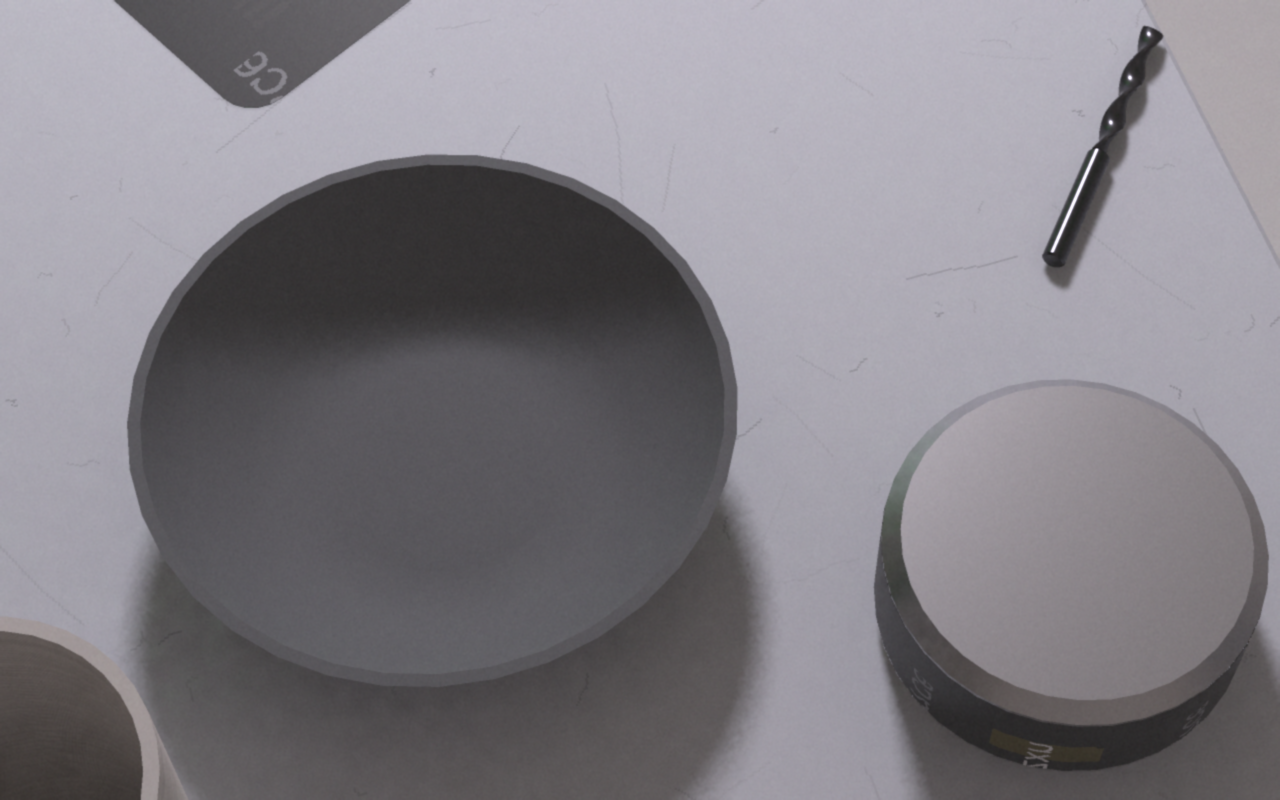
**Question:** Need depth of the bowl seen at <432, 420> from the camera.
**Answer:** I'd say 63.0 cm.

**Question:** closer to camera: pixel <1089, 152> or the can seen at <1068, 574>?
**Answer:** That's the can seen at <1068, 574>.

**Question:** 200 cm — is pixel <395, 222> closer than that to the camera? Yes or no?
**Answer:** yes

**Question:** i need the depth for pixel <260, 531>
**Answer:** 61.2 cm from the camera.

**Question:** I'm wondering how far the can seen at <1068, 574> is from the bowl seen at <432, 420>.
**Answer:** They're about 15.7 cm apart.

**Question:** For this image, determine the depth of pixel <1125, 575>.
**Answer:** It's about 57.3 cm away.

